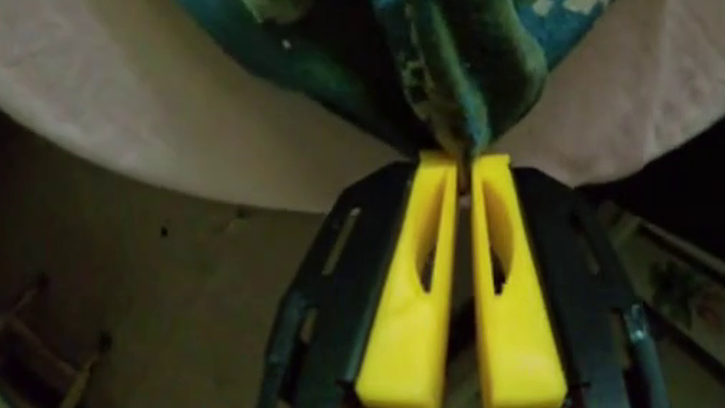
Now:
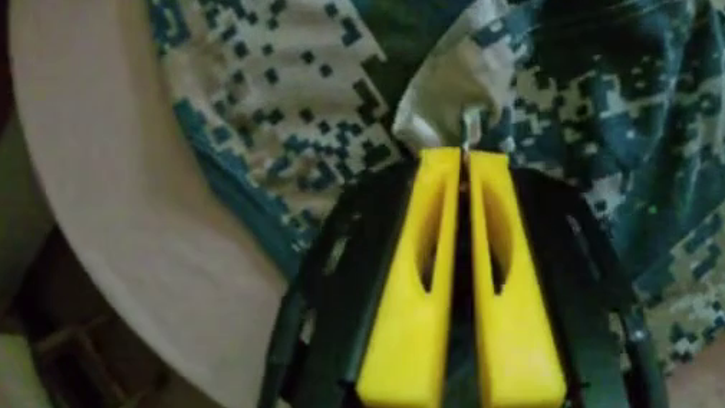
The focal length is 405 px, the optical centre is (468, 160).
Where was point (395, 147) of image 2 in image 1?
out of view
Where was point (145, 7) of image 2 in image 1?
out of view
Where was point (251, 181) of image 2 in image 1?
out of view
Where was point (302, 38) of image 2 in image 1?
out of view
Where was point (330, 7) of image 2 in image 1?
out of view
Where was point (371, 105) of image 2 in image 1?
out of view
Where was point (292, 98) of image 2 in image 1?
out of view
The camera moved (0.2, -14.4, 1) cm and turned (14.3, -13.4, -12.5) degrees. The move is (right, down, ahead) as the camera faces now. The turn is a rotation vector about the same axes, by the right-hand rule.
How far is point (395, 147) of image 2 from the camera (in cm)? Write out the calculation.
Match in image 1: out of view, so can't triangulate
Depth by eye ≈ 20.1 cm
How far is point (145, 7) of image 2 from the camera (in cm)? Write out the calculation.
Match in image 1: out of view, so can't triangulate
Depth by eye ≈ 19.8 cm
